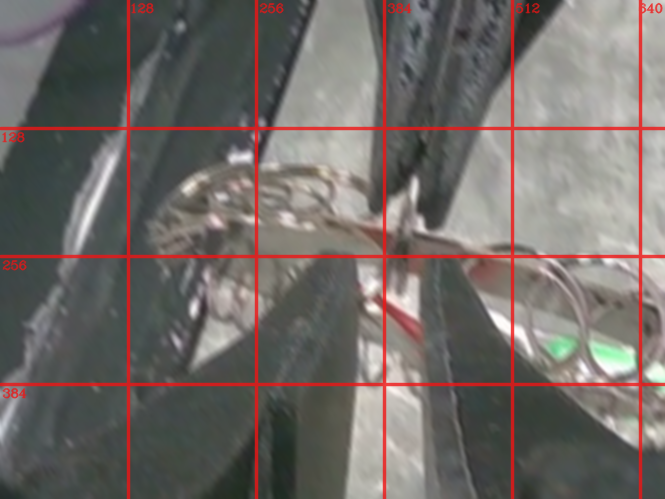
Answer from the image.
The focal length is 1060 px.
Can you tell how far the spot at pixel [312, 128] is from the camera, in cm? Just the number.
46.5

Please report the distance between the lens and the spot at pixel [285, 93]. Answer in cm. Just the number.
47.4

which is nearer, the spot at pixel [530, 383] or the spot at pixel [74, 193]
spot at pixel [530, 383]

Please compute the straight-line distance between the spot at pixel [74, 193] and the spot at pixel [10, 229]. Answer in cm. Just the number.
3.2

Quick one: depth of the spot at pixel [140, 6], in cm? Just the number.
50.9

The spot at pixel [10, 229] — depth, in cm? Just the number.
48.1

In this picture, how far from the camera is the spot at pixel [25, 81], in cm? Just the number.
51.1

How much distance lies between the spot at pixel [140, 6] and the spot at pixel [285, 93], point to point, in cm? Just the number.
9.2

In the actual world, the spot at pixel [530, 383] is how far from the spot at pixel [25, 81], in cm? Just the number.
45.6

